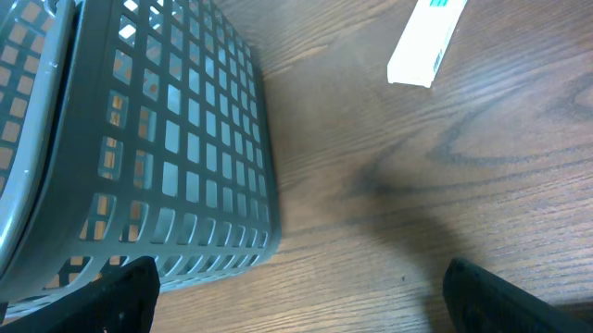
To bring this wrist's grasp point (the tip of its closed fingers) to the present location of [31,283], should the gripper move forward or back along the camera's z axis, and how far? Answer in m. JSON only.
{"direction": "forward", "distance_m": 0.039}

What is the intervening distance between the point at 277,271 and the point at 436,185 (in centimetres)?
20.3

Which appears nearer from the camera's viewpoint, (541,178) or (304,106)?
(541,178)

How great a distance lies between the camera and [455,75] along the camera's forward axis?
326 mm

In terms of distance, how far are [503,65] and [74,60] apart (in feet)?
1.19

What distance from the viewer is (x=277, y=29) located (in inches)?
19.21

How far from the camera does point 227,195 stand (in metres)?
0.27

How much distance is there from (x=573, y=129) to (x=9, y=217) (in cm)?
38.9

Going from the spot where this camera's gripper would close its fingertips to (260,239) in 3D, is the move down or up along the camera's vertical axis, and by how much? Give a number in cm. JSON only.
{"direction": "down", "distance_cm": 4.3}

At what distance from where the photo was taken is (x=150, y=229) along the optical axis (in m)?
0.19

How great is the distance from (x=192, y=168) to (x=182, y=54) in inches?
4.37

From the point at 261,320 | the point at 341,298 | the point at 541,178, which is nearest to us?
the point at 541,178

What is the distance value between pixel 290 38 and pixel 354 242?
1.063 feet

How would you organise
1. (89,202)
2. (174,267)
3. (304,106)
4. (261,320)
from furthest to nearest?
1. (304,106)
2. (261,320)
3. (174,267)
4. (89,202)

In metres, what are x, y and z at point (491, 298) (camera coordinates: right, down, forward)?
(0.047, 0.032, 0.072)

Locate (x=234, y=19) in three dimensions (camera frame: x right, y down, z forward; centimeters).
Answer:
(-11.7, -27.1, 55.2)

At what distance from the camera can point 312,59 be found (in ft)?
1.42

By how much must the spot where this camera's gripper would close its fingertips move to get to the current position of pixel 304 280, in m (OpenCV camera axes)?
(0.008, 0.095, 0.244)

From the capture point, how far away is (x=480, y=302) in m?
0.08

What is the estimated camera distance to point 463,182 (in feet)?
0.96

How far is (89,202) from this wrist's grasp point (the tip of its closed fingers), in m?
0.12

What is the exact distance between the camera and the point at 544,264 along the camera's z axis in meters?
0.24

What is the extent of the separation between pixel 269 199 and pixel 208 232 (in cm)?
12.0

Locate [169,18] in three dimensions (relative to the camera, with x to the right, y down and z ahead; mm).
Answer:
(-115, -131, 265)

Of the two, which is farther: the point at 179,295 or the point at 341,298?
the point at 179,295

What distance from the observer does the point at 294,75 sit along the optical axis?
0.44m

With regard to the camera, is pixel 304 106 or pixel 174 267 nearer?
pixel 174 267
